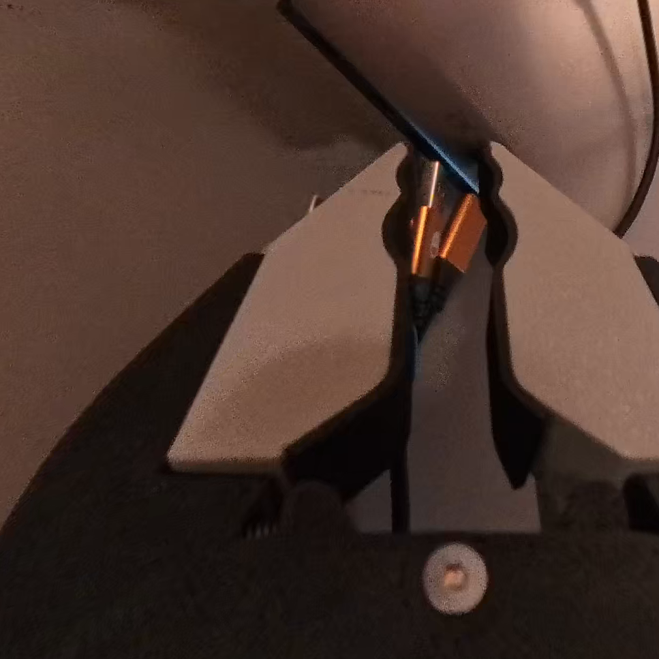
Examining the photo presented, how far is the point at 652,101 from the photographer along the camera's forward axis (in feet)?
0.665

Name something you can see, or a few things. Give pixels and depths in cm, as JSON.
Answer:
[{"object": "hub", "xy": [385, 56], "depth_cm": 12.4}]

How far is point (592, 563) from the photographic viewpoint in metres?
0.053

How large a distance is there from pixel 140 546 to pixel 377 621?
0.087 feet

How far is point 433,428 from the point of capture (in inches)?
6.84

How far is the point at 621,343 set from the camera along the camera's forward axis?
0.074 metres

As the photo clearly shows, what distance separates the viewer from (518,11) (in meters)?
0.169

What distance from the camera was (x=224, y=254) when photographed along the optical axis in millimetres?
143

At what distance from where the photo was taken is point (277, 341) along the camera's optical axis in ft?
0.276

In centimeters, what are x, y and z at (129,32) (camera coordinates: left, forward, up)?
(4.5, 12.7, 6.9)

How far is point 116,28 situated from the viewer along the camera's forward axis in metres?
0.126

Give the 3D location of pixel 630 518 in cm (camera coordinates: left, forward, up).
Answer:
(-3.5, 6.3, -2.1)
